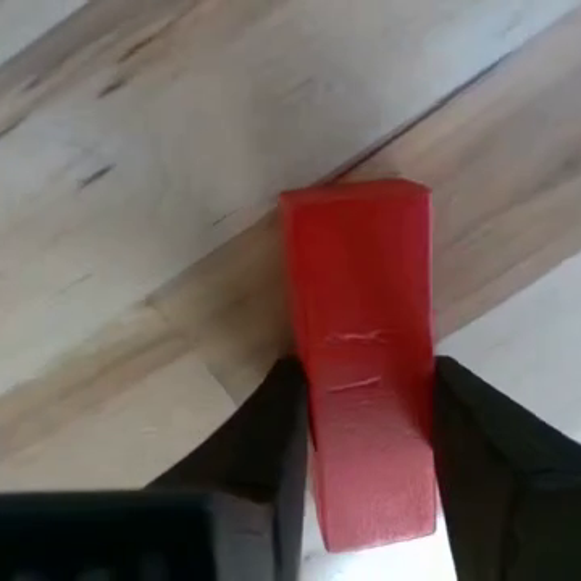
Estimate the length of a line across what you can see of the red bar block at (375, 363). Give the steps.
True size ≈ 2.3 cm
Edges: (308, 371), (433, 358)
Size in pixels = √((433 − 308)² + (371 − 358)²) = 126 px
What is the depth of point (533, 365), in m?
0.113
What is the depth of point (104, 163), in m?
0.086
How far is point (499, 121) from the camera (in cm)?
9.4
